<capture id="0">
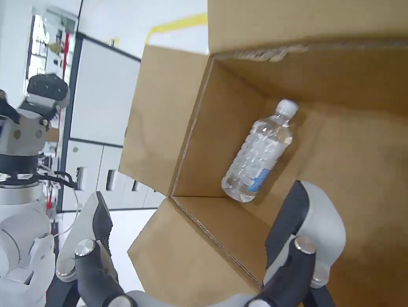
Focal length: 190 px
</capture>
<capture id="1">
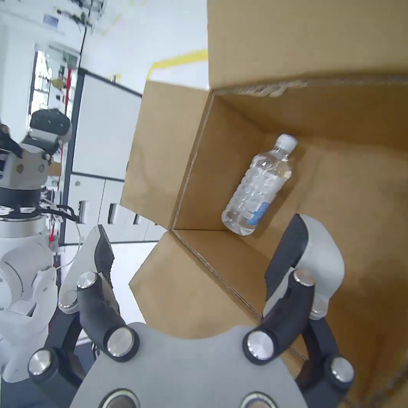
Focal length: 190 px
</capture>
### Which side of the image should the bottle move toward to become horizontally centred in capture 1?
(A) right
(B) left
(B)

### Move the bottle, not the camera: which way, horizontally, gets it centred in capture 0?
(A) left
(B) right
(A)

